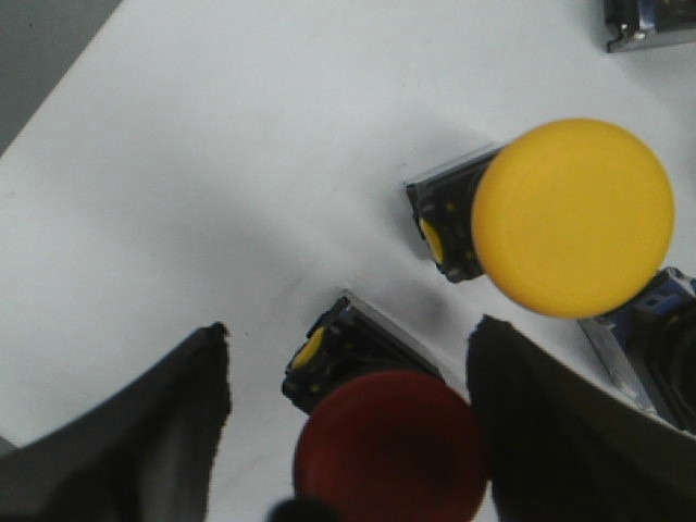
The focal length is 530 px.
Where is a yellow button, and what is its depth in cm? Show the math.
Position in the image: (573, 209)
Edge pixels: (472, 218), (673, 218)
Size in the image = 673 − 472 = 201 px
Physical size ≈ 3.7 cm
Distance = focal length × physical size / size in the image = 530 × 3.7 / 201 = 9.8 cm
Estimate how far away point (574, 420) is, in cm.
8.1
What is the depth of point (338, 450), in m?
0.10
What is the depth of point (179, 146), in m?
0.17
